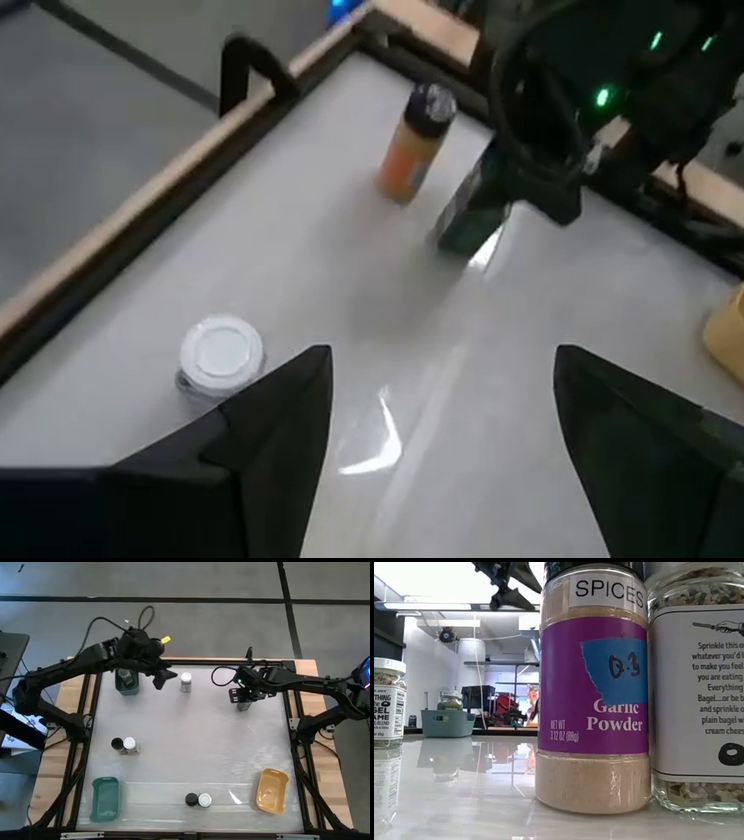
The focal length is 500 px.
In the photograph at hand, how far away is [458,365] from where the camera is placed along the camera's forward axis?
1.457 feet

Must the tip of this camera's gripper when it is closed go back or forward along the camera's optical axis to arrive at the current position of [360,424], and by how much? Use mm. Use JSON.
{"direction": "forward", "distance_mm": 288}

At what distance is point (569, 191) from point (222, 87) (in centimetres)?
42.3

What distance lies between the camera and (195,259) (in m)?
0.436

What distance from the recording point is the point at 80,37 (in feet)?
5.667

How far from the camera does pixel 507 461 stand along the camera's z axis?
1.341 feet

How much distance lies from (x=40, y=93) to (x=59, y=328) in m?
1.539

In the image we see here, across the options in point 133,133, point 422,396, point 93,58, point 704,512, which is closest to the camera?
point 704,512

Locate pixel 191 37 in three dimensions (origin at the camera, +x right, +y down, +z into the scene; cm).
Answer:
(-65.1, -87.3, 185.8)

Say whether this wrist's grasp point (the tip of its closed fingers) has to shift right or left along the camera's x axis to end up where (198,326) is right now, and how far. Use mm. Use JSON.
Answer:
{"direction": "left", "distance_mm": 116}

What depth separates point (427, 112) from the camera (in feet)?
1.443

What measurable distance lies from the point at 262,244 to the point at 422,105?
0.616 ft

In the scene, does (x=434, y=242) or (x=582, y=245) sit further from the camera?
(x=582, y=245)

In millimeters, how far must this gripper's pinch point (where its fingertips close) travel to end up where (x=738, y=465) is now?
59

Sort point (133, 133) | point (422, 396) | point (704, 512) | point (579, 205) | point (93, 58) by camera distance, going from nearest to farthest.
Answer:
point (704, 512)
point (579, 205)
point (422, 396)
point (133, 133)
point (93, 58)

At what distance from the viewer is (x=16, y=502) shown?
1.42 inches

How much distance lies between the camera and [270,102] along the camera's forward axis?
21.21 inches

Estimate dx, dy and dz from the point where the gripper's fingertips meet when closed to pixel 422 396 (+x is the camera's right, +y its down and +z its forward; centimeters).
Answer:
(2.6, 7.8, 31.2)

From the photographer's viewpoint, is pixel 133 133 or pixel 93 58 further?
pixel 93 58

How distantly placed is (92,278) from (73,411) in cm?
10.1

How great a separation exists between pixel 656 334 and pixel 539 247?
15.5cm

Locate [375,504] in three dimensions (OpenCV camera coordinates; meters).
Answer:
(0.003, 0.166, 0.368)

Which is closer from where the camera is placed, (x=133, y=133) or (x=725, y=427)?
(x=725, y=427)

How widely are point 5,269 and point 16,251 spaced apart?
51 mm

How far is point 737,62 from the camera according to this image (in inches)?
17.35

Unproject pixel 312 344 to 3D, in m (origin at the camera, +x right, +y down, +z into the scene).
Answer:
(-0.049, 0.055, 0.421)

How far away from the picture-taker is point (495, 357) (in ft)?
1.499
